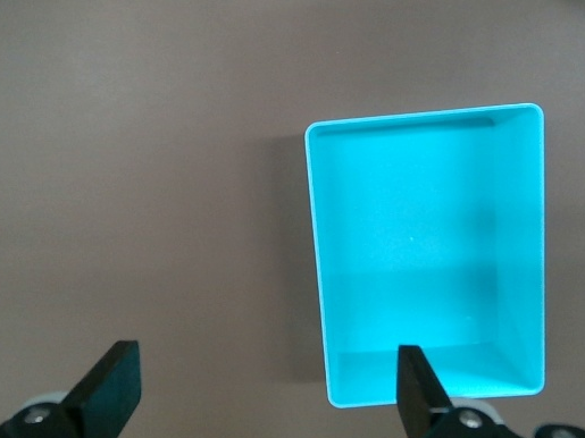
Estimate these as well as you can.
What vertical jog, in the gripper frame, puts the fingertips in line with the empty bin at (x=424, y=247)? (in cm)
down by 5.9
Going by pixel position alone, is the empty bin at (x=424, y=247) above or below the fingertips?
above
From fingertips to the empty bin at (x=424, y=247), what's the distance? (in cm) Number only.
43.9
